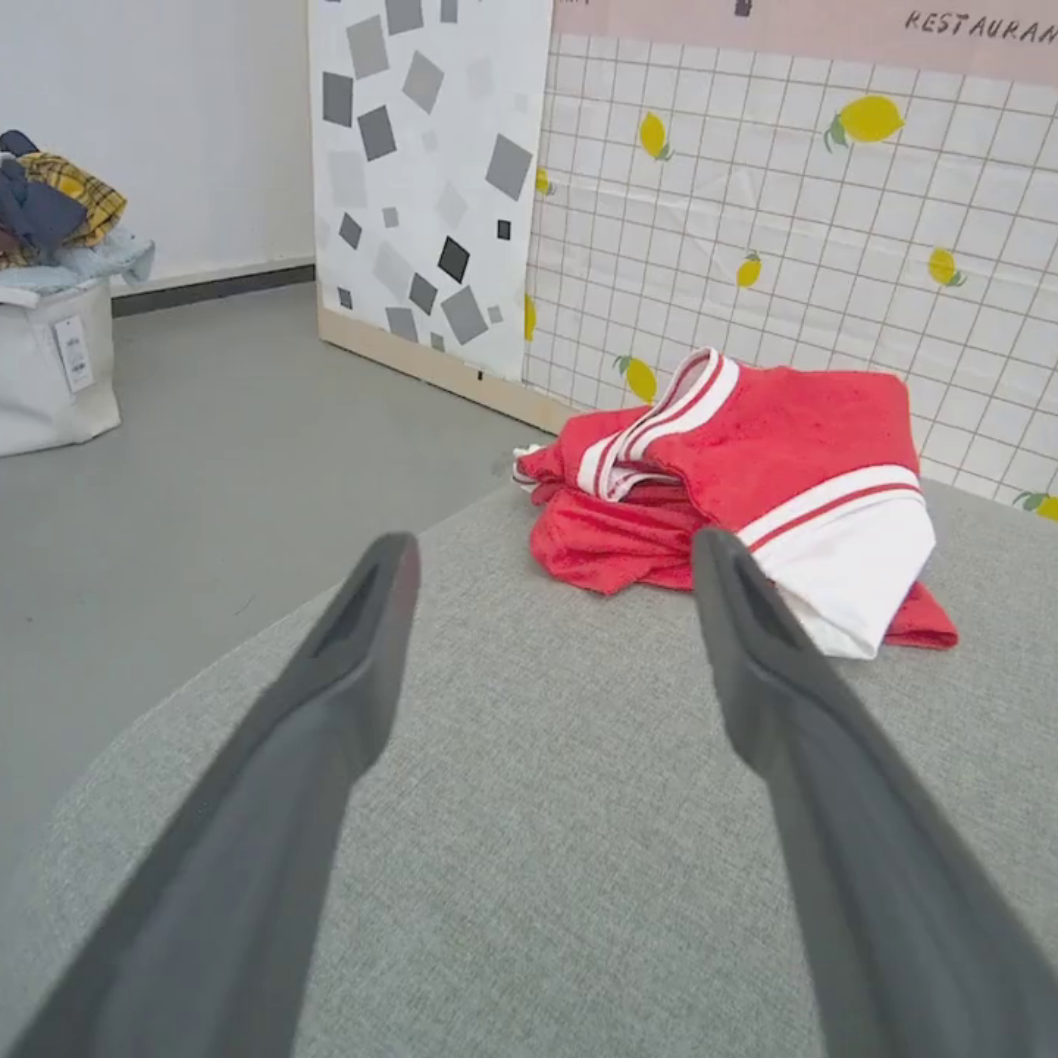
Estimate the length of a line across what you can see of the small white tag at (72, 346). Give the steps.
Real span: about 11.2 cm
Edge pixels: (65, 317), (83, 387)
Span in pixels = sqrt((83 - 65)^2 + (387 - 317)^2) = 72 px
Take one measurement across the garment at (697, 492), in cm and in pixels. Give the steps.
Real span: about 21.4 cm
Edge pixels: (514, 467), (931, 524)
Span in pixels = sqrt((931 - 514)^2 + (524 - 467)^2) = 421 px
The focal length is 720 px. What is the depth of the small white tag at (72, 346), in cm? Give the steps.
Depth = focal length * real span / span in pixels = 720 * 11.2 / 72 = 112.0 cm
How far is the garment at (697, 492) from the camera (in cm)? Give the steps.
Depth = focal length * real span / span in pixels = 720 * 21.4 / 421 = 36.6 cm
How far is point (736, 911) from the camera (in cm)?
21.6
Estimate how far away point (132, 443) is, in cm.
124.5
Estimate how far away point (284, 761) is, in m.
0.070
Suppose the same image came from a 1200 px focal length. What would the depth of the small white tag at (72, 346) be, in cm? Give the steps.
Depth = focal length * real span / span in pixels = 1200 * 11.2 / 72 = 186.7 cm
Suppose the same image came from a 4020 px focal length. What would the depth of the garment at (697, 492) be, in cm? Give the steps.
Depth = focal length * real span / span in pixels = 4020 * 21.4 / 421 = 204.3 cm
